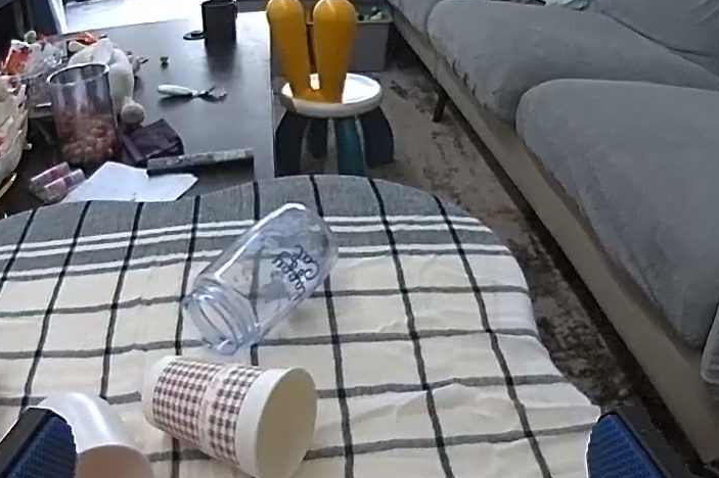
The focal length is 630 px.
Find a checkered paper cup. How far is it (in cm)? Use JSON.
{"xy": [251, 419], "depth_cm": 32.5}
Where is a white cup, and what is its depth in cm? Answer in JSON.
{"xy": [115, 475], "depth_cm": 31.7}
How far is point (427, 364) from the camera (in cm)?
44.0
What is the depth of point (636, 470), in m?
0.088
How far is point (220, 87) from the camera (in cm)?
117.7
